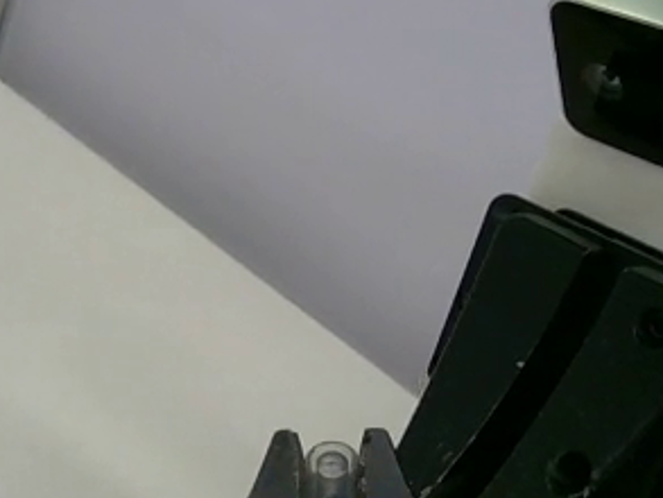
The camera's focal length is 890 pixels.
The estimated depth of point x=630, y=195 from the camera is 0.194 meters.
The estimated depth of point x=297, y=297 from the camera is 0.895 meters.
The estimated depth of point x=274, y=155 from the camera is 0.861 meters.
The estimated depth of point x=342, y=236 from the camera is 0.858 meters.
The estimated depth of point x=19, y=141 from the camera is 0.812 meters.
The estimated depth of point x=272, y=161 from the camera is 0.864 meters.
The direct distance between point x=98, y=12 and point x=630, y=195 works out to 0.789 meters.
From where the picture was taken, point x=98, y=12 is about 0.894 meters away.
